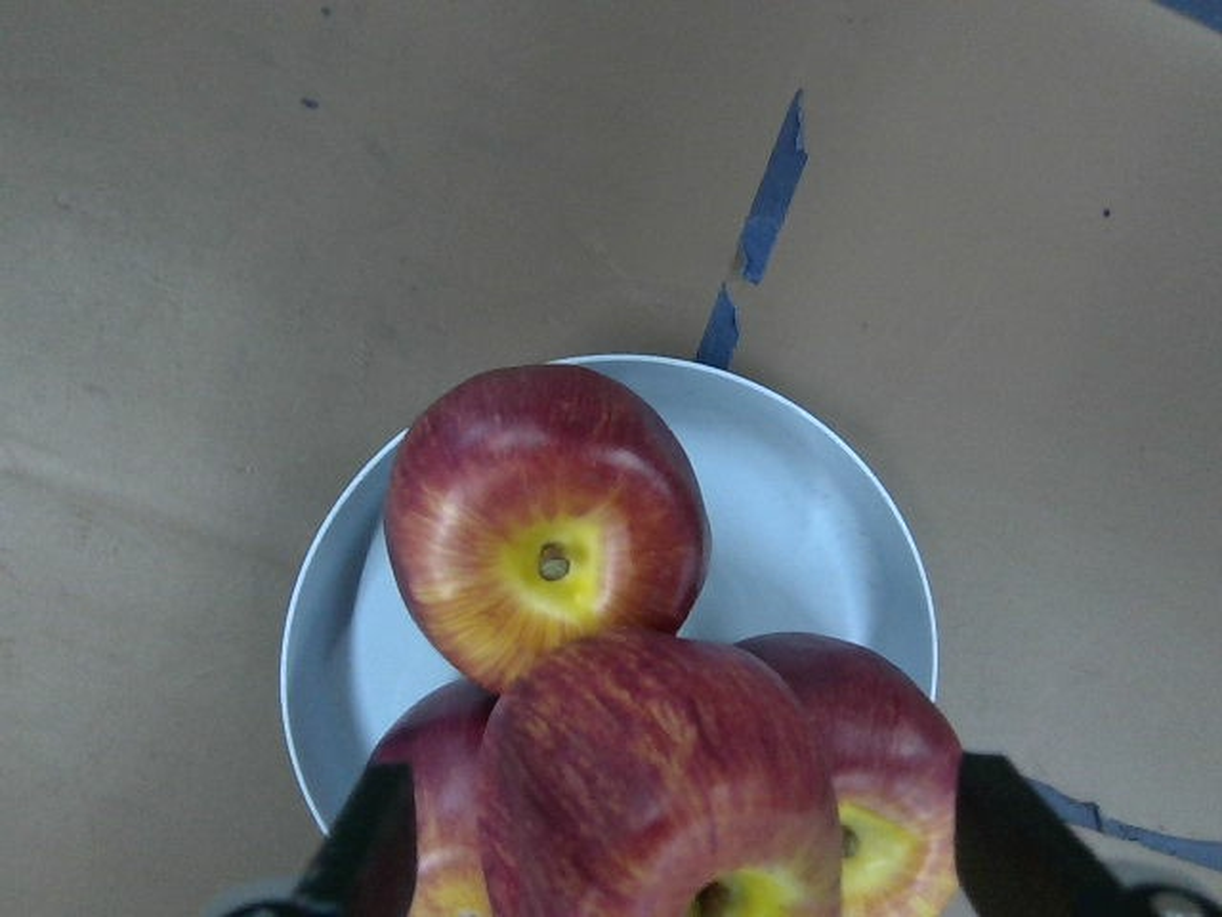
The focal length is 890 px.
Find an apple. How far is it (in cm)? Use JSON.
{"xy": [655, 784], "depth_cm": 14.0}
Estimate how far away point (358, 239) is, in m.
0.243
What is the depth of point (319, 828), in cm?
24.5
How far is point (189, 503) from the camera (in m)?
0.251
